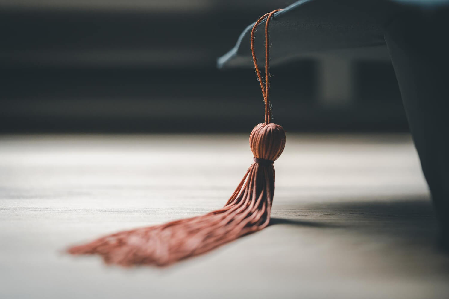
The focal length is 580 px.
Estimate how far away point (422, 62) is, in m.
0.216
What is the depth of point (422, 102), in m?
0.220
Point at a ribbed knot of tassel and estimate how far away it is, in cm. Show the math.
Pixel: (267, 141)
Edges: (261, 163), (272, 123)
Size in pixels = sqrt((272 - 261)^2 + (163 - 123)^2) = 41 px
True size: about 1.8 cm
Depth = focal length * true size / size in pixels = 580 * 1.8 / 41 = 25.5 cm
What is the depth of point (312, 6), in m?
0.228
